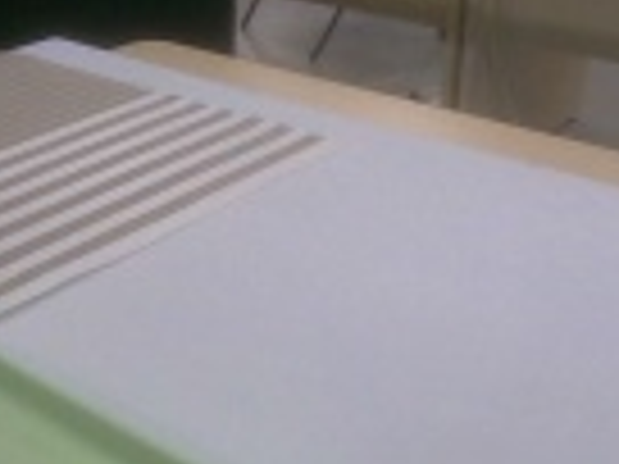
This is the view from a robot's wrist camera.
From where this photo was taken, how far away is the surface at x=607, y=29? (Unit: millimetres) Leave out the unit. 1550
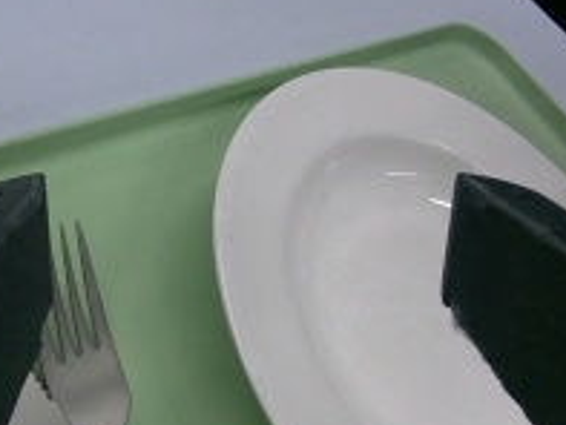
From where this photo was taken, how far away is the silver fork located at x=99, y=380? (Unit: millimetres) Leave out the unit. 189
